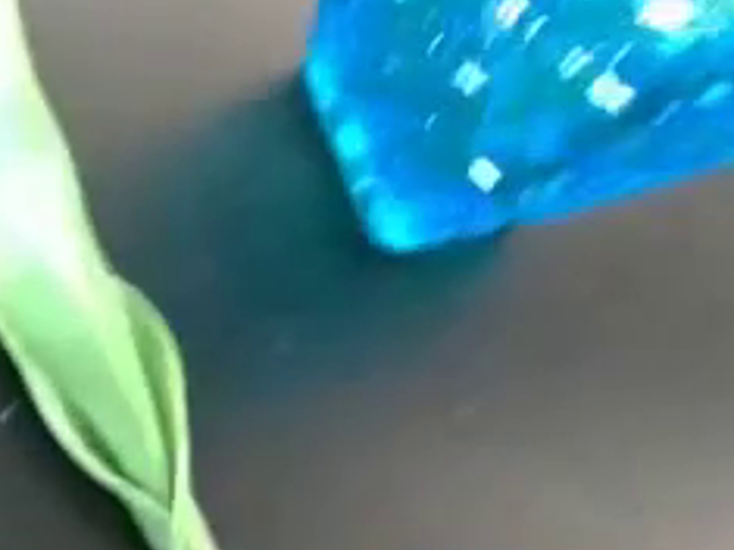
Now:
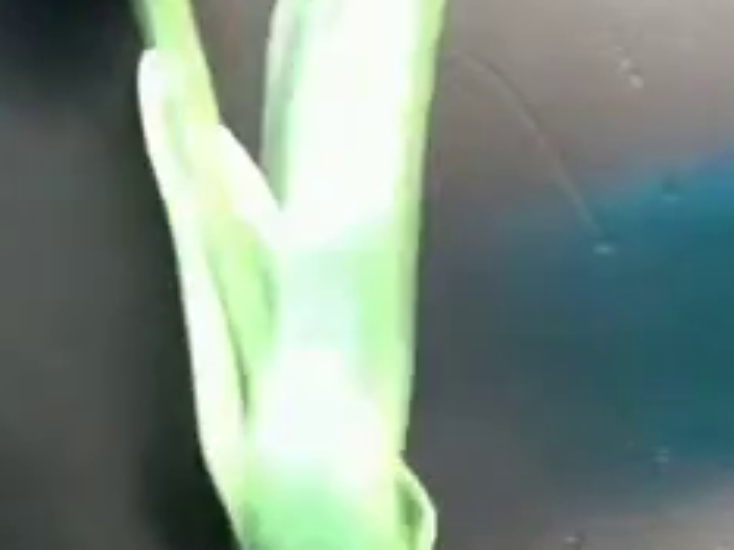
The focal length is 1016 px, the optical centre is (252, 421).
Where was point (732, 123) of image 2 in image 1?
[180, 55]
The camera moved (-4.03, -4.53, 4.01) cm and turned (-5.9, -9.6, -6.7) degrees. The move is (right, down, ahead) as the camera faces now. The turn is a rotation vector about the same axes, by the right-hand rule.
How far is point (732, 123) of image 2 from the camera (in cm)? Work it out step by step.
In image 1: (180, 55)
Lens distortion: small
With the camera's turn undone = (180, 55) rotated by (5.9, 9.6, 6.7) degrees = (403, -67)
Parallax in x = 403 - 732 = -329 px
Pixels from centre = 403 - 252 = 151 px
Depth = (focal length × move right - pixels from centre × move ahead) / parallax = (1016 × (-4.03) - 151 × 4.01) / (-329) = (-4094.48 - 605.51) / (-329) = -4699.99 / (-329) = 14.3 cm
